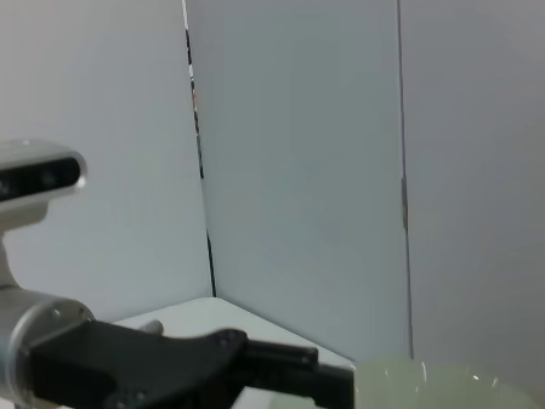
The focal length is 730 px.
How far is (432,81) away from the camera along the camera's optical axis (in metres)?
0.613

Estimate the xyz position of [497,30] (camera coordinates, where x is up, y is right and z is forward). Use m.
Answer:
(0.128, 0.166, 0.548)

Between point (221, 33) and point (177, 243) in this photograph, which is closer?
point (221, 33)

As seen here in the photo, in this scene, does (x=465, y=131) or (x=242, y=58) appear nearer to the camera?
(x=465, y=131)

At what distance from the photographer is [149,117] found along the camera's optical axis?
3.160ft

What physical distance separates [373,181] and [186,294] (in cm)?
41.7

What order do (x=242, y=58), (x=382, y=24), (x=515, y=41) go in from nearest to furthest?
(x=515, y=41)
(x=382, y=24)
(x=242, y=58)

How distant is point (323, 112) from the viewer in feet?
2.460

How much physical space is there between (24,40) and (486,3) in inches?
21.51

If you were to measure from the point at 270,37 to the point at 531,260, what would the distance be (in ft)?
1.269

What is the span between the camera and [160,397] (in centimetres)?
31.1

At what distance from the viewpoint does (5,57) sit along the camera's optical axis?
2.805 ft

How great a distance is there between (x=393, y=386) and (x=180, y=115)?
50.0 cm

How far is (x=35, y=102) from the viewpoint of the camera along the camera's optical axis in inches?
34.67

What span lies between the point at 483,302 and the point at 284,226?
29.7 cm

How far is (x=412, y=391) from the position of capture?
63.6 cm

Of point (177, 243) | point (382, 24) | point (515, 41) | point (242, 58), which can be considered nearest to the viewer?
point (515, 41)

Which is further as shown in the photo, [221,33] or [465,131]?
[221,33]

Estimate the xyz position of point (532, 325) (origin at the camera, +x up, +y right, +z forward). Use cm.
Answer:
(-9.4, 20.2, 57.5)

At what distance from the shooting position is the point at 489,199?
586mm

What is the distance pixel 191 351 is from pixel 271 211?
53.0 centimetres

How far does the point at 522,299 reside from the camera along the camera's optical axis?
57.8 centimetres

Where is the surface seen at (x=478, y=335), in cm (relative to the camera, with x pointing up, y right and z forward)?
(-11.1, 17.5, 62.5)
